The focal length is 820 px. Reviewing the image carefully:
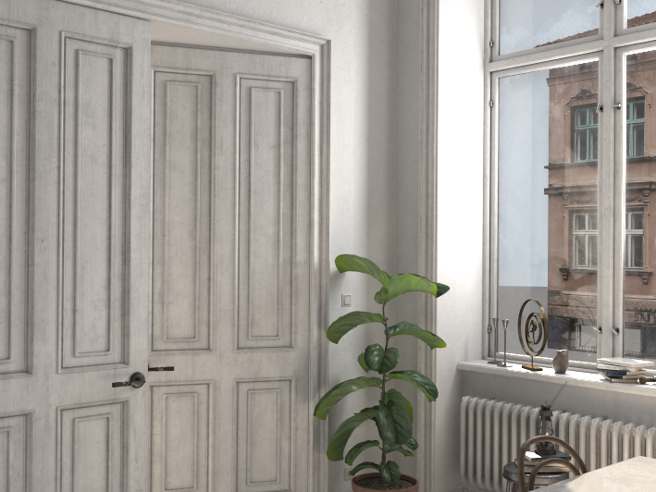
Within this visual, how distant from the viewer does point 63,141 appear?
3913 mm

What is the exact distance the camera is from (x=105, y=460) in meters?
4.05

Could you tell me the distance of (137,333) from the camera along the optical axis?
4.15 meters

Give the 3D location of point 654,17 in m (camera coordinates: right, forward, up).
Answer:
(1.84, 4.61, 1.29)

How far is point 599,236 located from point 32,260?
3133 mm

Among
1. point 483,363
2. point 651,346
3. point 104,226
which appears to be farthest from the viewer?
point 483,363

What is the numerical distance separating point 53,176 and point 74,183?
119 mm

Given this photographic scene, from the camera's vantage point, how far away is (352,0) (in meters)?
5.13

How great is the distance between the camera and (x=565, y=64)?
5.01 metres

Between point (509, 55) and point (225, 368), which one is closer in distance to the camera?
point (225, 368)

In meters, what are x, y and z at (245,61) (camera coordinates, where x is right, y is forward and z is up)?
(-0.48, 4.79, 1.08)

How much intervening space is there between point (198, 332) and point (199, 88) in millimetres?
1400

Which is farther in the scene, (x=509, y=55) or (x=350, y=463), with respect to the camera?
(x=509, y=55)

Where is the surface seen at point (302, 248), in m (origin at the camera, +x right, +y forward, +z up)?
(-0.15, 4.89, -0.01)

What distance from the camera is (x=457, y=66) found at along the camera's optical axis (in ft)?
17.2

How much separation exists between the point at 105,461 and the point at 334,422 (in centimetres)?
150

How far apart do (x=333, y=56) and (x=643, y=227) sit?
208 centimetres

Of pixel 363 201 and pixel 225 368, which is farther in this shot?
pixel 363 201

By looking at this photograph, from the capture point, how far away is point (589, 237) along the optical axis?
4.89m

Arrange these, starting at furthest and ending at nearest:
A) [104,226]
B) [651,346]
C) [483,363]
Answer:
[483,363] > [651,346] > [104,226]

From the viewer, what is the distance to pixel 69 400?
3909 millimetres

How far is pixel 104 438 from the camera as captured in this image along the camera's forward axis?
4.05m

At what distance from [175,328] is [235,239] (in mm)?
611
